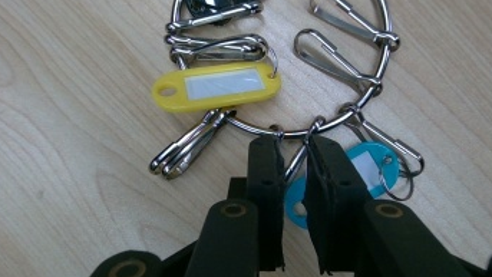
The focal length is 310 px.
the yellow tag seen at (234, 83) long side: 0.047 m
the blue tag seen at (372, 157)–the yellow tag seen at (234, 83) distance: 0.060 m
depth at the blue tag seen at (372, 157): 0.121 m
